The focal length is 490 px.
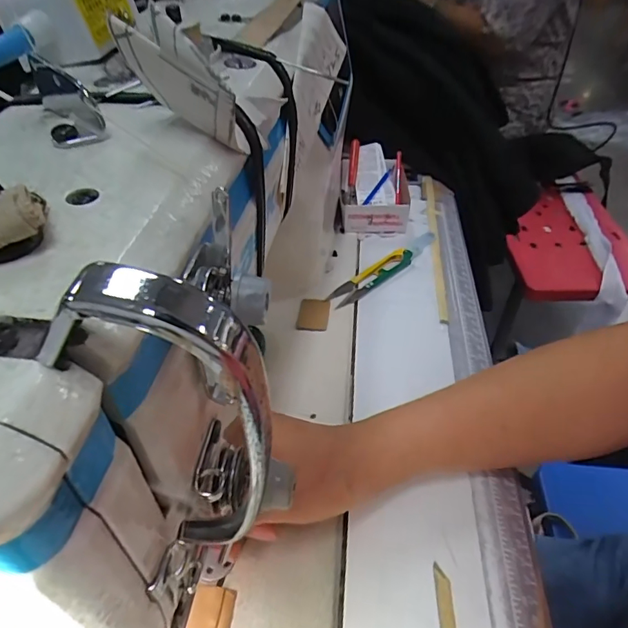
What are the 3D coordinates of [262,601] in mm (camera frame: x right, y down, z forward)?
(-27, 154, 262)

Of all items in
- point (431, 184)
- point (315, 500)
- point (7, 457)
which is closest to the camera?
point (7, 457)

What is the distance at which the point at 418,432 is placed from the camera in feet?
0.944

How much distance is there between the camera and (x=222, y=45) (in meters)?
0.215

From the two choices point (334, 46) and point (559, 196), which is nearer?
point (334, 46)

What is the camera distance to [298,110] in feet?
0.779

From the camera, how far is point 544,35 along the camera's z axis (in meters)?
1.092

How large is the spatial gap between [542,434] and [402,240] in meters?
0.261

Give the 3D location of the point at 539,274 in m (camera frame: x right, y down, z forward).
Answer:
(0.464, -0.080, 1.003)

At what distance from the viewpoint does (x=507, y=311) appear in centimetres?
115.3

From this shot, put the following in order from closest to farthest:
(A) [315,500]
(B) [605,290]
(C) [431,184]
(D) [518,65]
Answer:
(A) [315,500] < (C) [431,184] < (B) [605,290] < (D) [518,65]

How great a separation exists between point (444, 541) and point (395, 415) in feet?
0.248

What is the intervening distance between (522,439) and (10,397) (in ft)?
0.930

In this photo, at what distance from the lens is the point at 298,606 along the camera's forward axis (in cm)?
26.1

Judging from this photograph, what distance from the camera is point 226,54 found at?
21.4 centimetres

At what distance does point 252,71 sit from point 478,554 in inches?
10.83

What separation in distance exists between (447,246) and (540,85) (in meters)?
0.910

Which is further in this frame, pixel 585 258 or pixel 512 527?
pixel 585 258

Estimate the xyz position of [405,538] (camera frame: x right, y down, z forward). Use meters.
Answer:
(0.054, 0.132, 0.287)

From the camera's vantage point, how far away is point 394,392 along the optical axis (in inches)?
16.43

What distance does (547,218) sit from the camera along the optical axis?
1.066 meters

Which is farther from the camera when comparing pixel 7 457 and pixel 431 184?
pixel 431 184

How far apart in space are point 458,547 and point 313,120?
0.253m
